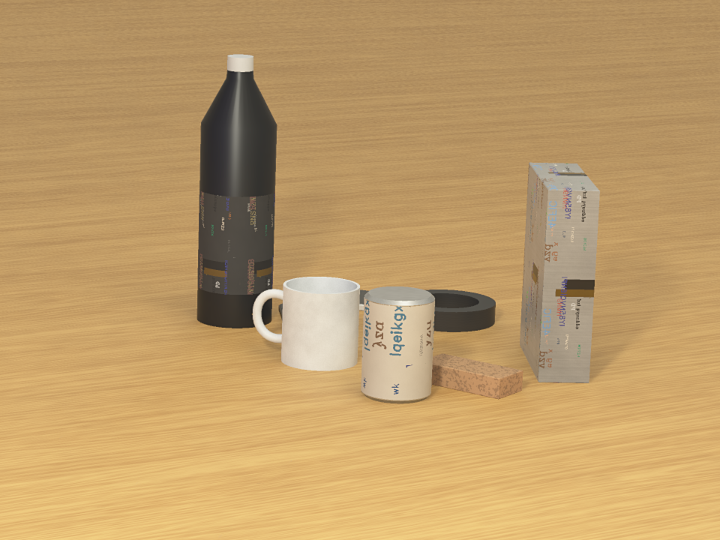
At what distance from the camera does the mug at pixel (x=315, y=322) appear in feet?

Approximately 8.8 ft

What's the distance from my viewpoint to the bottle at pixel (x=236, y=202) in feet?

Approximately 9.3 ft

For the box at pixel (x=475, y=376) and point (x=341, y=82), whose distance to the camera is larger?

Point (x=341, y=82)

